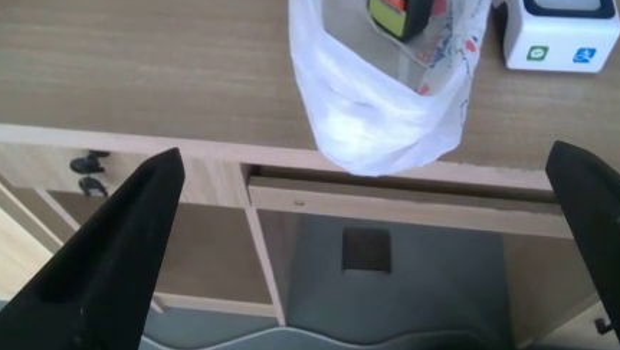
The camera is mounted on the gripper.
<question>Is the gap between the camera and the bag at [370, 108] smaller than 50 cm?
1. No
2. Yes</question>
<answer>2</answer>
<question>distance camera the point at [36, 340]
1. 34.6 cm
2. 20.6 cm
3. 12.3 cm
4. 7.3 cm</question>
<answer>4</answer>
<question>depth from camera for the point at [292, 294]
1. 206.6 cm
2. 56.1 cm
3. 107.7 cm
4. 396.5 cm</question>
<answer>3</answer>
